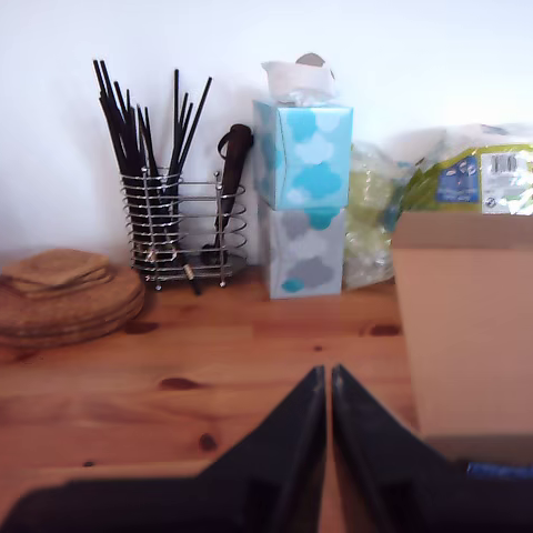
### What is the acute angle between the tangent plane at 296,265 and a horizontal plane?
87 deg

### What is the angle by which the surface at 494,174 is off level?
75 deg

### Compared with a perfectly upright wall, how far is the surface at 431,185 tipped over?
20 deg

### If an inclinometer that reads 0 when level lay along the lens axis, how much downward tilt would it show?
21 deg

